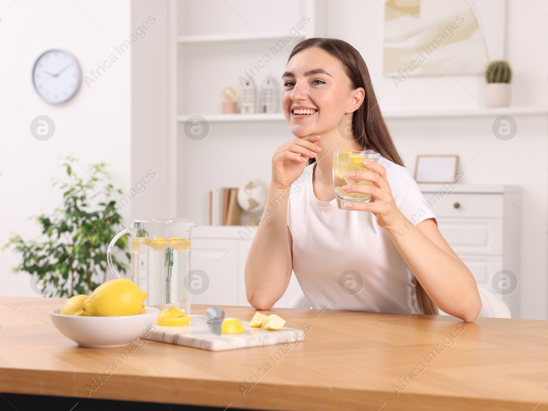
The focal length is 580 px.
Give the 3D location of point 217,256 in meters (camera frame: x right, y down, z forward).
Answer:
(-0.36, 0.32, 3.67)

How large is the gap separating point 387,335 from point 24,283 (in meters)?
3.24

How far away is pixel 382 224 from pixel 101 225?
2.46 m

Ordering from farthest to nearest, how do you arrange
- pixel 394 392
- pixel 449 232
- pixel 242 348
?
pixel 449 232, pixel 242 348, pixel 394 392

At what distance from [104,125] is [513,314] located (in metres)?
2.74

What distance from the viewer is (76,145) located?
362 cm

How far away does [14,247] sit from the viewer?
3.75m

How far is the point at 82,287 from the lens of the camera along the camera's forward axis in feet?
11.0

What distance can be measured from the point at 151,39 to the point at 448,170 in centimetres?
207

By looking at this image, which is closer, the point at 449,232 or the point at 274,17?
the point at 449,232

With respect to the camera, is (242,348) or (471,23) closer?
(242,348)

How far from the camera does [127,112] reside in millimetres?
3533

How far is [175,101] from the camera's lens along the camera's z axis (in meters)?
3.96

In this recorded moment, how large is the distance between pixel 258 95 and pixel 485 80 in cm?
146

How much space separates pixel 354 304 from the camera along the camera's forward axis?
1.59 metres

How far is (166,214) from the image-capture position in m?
3.93

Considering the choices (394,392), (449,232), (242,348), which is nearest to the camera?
(394,392)

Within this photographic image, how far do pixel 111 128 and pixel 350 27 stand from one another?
1700mm

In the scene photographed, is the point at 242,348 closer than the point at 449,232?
Yes

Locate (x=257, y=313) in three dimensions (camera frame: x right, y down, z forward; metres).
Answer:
(-0.03, 0.20, 1.06)

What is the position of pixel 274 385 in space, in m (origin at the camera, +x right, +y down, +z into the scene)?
(0.00, 0.23, 0.75)

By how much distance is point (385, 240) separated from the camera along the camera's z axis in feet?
5.07

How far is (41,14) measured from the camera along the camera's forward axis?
3668mm
